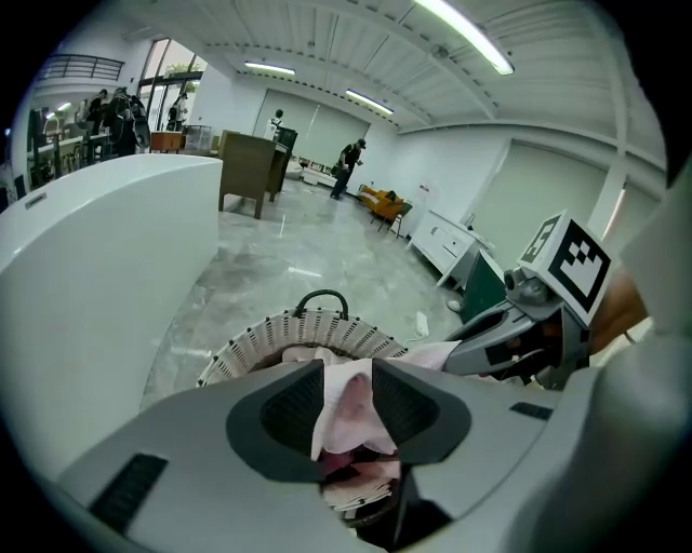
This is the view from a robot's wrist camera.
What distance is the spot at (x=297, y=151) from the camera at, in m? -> 4.294
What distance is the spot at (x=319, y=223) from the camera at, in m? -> 2.019
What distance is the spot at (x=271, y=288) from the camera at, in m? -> 0.871
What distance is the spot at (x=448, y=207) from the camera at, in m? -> 2.615
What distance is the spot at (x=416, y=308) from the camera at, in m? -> 1.367
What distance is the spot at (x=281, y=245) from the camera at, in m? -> 1.253
